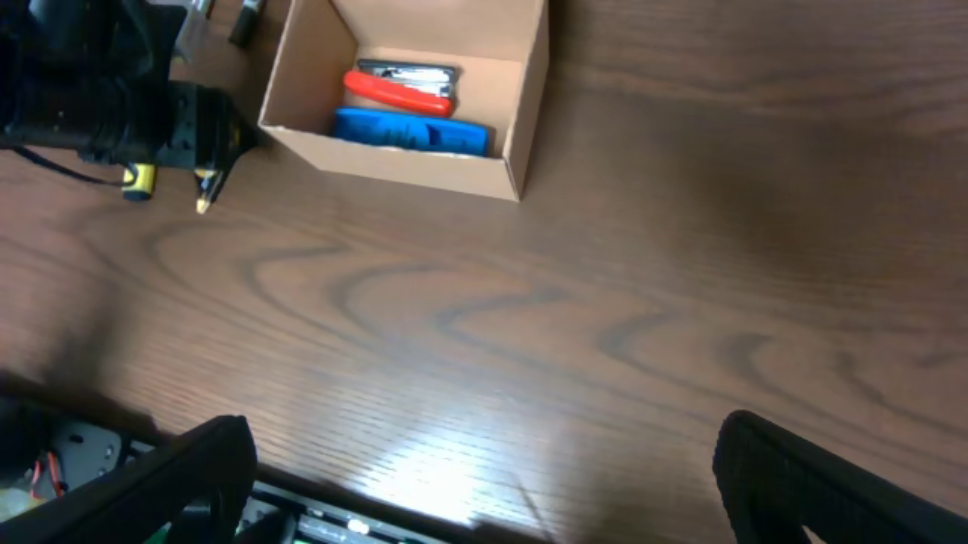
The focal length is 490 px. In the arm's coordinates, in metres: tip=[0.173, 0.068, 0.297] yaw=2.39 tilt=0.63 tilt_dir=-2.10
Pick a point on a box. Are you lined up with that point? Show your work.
Box: at (406, 163)
Where the gripper would land, going straight down: (542, 381)
Offset right in the picture ≈ -0.098 m
Offset up in the picture ≈ 0.163 m
Picture right, in the arm's axes = (cos(yaw), sin(yaw)) = (cos(2.39), sin(2.39)) = (-0.731, 0.683)
Picture up, in the arm's axes = (-sin(yaw), cos(yaw)) = (-0.683, -0.731)
Move = offset right × picture right + offset up × picture up = -0.098 × (-0.731, 0.683) + 0.163 × (-0.683, -0.731) = (-0.040, -0.186) m
Goal = tip + move = (0.173, 0.068) + (-0.040, -0.186) = (0.133, -0.118) m
Distance to move = √((-0.040)² + (-0.186)²) = 0.190 m
Lined up (within 0.02 m)? 0.190 ≥ 0.02, so no
